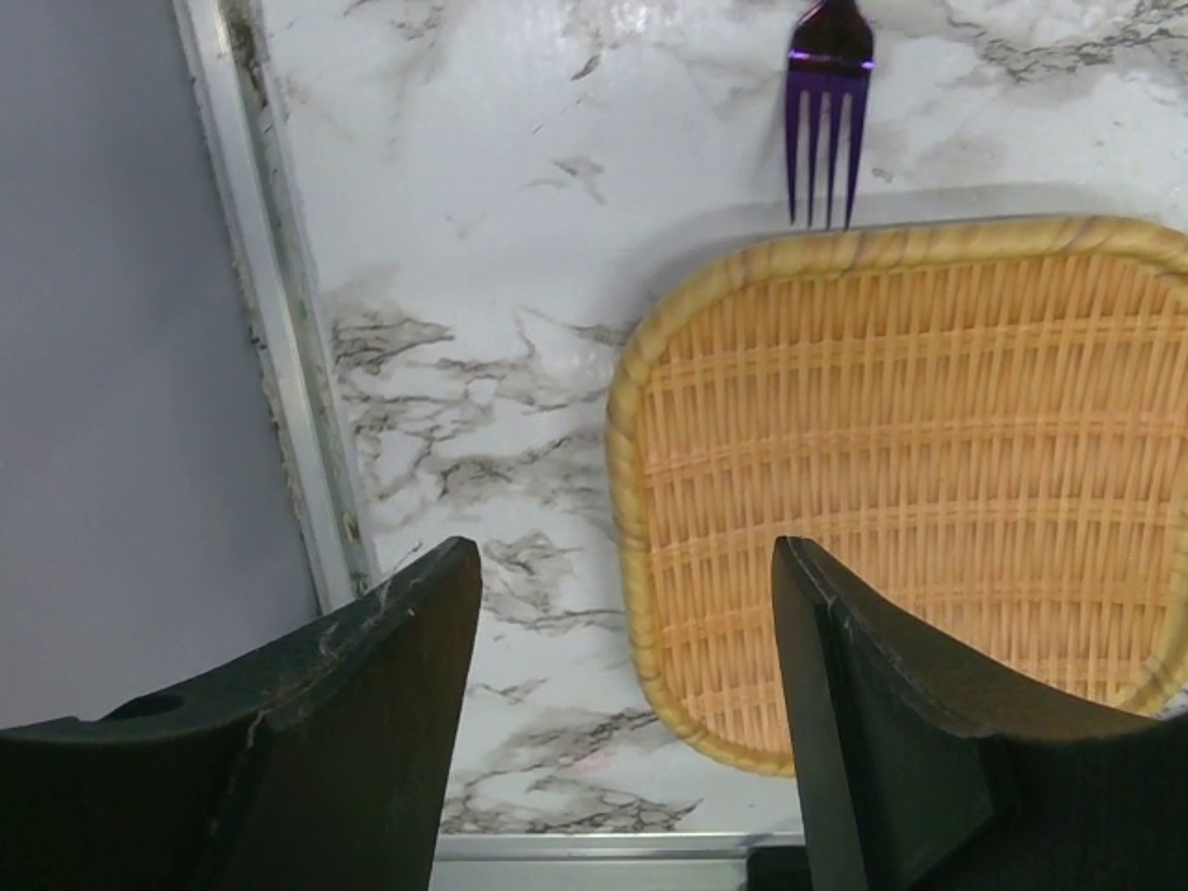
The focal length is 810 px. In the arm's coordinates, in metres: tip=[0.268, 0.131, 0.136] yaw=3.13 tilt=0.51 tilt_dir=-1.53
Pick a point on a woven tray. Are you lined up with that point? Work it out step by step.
Woven tray: at (958, 400)
Where the gripper would land: (651, 398)
Error right in the image ≈ 0.097 m
Error up in the image ≈ -0.005 m
Image right, in the arm's axes = (cos(yaw), sin(yaw)) = (cos(3.13), sin(3.13)) = (-1.000, 0.012)
Image up, in the arm's axes = (-sin(yaw), cos(yaw)) = (-0.012, -1.000)
Move = error right × image right + error up × image up = 0.097 × (-1.000, 0.012) + (-0.005) × (-0.012, -1.000) = (-0.097, 0.006) m
Goal = tip + move = (0.268, 0.131) + (-0.097, 0.006) = (0.171, 0.137) m
Distance to move = √((-0.097)² + 0.006²) = 0.097 m
Lined up (within 0.02 m)? 0.097 ≥ 0.02, so no
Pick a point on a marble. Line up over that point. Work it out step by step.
Marble: at (531, 140)
Where the gripper would land: (651, 398)
Error right in the image ≈ -0.036 m
Error up in the image ≈ 0.073 m
Image right, in the arm's axes = (cos(yaw), sin(yaw)) = (cos(3.13), sin(3.13)) = (-1.000, 0.012)
Image up, in the arm's axes = (-sin(yaw), cos(yaw)) = (-0.012, -1.000)
Move = error right × image right + error up × image up = -0.036 × (-1.000, 0.012) + 0.073 × (-0.012, -1.000) = (0.035, -0.073) m
Goal = tip + move = (0.268, 0.131) + (0.035, -0.073) = (0.303, 0.058) m
Distance to move = √(0.035² + (-0.073)²) = 0.081 m
Lined up before the move (within 0.02 m)? 0.081 ≥ 0.02, so no
